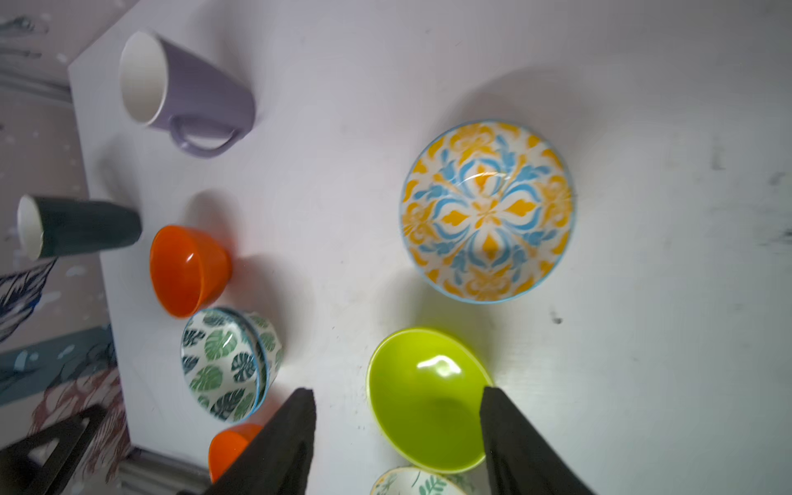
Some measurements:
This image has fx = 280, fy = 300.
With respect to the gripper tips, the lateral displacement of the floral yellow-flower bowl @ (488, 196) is seven centimetres to the right.
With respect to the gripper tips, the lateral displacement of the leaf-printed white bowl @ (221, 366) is twenty-two centimetres to the left.
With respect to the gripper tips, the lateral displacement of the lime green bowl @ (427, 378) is three centimetres to the right.
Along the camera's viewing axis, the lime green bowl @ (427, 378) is twenty-six centimetres out.
